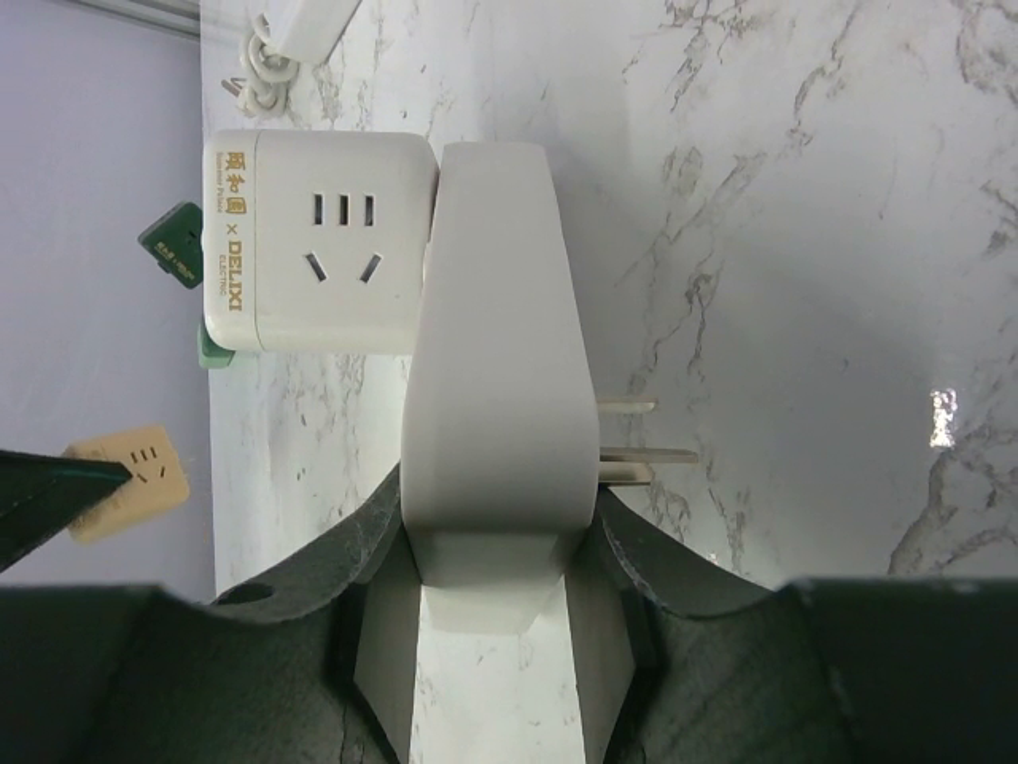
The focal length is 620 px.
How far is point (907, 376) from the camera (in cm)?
11.5
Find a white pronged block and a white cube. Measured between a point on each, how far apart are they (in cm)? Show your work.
White pronged block: at (493, 303), depth ≈ 11.9 cm
White cube: at (320, 239), depth ≈ 15.4 cm
Offset across the image ≈ 4.8 cm
Depth offset = 15.4 - 11.9 = 3.5 cm
Total distance = sqrt(offset across the image^2 + depth offset^2) = sqrt(4.8^2 + 3.5^2) = 5.9 cm
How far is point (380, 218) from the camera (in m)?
0.154
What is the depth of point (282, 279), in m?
0.154
